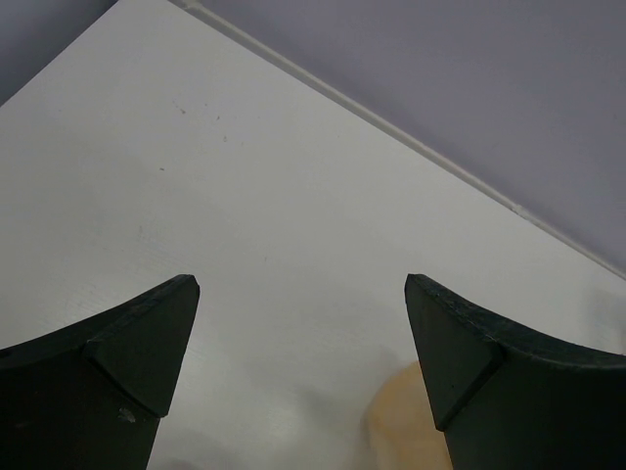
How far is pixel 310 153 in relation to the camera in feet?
1.49

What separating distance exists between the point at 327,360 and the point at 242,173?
0.695ft

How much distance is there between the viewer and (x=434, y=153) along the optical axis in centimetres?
54.0

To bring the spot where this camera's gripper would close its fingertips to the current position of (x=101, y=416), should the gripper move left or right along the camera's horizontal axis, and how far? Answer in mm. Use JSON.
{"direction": "left", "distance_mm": 42}

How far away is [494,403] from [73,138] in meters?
0.41

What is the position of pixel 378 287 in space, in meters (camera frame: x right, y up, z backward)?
(0.068, -0.051, -0.421)

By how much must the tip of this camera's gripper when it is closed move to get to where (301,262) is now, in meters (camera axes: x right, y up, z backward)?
(-0.009, -0.007, -0.248)

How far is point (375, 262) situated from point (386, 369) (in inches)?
4.50

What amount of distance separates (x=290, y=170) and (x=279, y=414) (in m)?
0.25

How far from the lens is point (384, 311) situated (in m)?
0.41

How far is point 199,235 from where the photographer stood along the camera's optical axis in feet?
1.21

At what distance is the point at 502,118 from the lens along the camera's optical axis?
471 mm

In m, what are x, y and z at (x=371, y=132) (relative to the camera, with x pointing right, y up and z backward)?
(0.072, 0.141, -0.500)

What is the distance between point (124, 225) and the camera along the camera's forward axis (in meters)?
0.35

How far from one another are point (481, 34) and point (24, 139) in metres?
0.46

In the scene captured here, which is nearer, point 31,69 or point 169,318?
point 169,318

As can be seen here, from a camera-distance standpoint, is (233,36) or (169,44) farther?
(233,36)

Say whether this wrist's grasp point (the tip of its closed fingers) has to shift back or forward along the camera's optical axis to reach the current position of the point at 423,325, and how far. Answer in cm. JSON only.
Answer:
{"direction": "back", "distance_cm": 2.0}

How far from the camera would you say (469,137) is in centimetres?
51.2

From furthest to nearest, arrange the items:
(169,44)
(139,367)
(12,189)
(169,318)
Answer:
(169,44) > (12,189) > (169,318) > (139,367)

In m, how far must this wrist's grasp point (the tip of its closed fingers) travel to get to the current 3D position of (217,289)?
0.23

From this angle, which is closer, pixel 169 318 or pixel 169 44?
pixel 169 318

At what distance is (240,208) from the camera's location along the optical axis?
0.39 meters

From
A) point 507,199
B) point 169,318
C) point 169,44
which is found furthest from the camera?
point 507,199

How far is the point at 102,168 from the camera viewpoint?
0.36 meters

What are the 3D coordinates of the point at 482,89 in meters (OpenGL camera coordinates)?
(0.197, 0.178, -0.449)

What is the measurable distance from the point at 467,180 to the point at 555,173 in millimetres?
111
